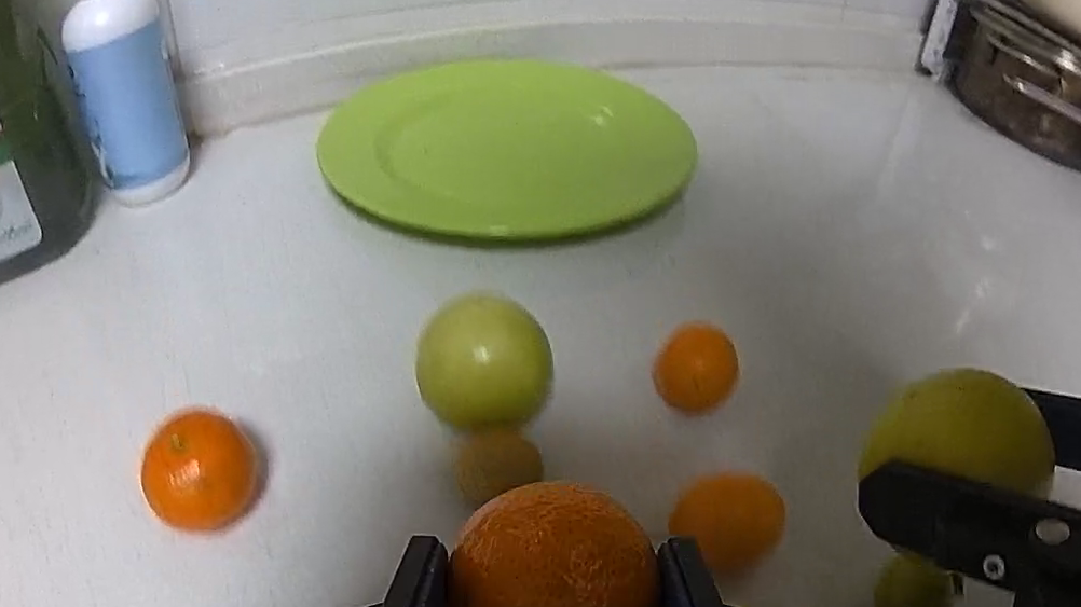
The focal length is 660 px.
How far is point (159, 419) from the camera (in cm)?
23.7
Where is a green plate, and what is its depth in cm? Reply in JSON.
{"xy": [502, 152], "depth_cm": 37.6}
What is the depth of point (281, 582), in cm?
19.7
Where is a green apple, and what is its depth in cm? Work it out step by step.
Position in the image: (483, 357)
Edges: (416, 361), (551, 361)
Size in pixels = 551 - 416 = 135 px
True size ≈ 4.6 cm
Distance from the camera = focal length · true size / size in pixels = 660 · 4.6 / 135 = 22.5 cm
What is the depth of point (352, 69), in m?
0.411
